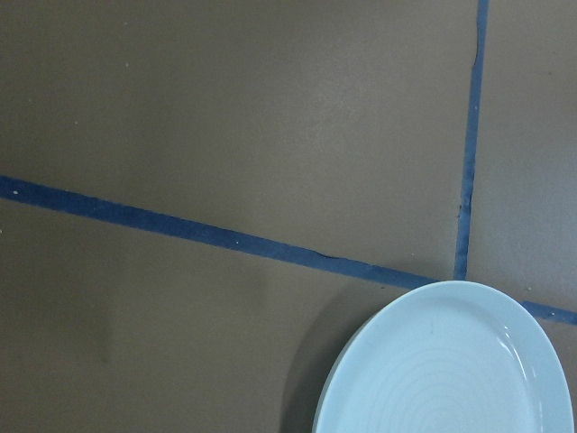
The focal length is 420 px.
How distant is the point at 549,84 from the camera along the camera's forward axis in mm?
322

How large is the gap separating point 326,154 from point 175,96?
3.49 inches

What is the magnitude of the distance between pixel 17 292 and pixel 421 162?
0.754 feet

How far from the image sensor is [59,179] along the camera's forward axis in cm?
19.1

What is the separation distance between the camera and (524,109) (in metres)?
0.31

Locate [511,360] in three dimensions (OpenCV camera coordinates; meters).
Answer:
(0.143, 0.091, 0.268)

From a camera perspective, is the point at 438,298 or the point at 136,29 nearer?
the point at 136,29

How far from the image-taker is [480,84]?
0.29m

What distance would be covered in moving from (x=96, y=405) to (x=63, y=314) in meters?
0.04

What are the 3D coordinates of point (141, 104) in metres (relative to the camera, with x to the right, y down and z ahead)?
(-0.073, -0.057, 0.209)

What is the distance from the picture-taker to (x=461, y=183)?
278mm

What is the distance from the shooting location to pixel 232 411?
20.7 cm

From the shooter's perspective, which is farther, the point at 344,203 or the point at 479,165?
the point at 479,165

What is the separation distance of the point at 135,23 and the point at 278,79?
79 mm

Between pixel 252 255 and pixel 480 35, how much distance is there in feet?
0.76

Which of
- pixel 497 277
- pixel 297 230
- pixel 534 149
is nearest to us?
pixel 297 230

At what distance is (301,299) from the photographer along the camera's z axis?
0.23m

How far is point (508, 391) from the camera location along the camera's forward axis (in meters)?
0.27

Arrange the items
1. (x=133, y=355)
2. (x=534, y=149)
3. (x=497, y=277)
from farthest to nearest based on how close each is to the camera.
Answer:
1. (x=534, y=149)
2. (x=497, y=277)
3. (x=133, y=355)

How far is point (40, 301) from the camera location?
18.2cm

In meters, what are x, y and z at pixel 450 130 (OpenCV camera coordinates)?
(0.108, -0.059, 0.280)

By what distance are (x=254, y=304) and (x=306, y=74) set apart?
0.13 meters

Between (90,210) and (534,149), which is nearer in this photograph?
(90,210)
